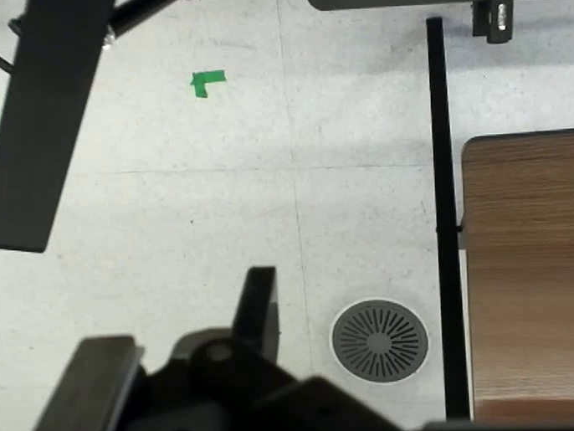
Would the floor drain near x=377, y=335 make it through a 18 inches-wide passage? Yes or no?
yes
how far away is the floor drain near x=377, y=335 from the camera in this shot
Its depth is about 62.7 inches.
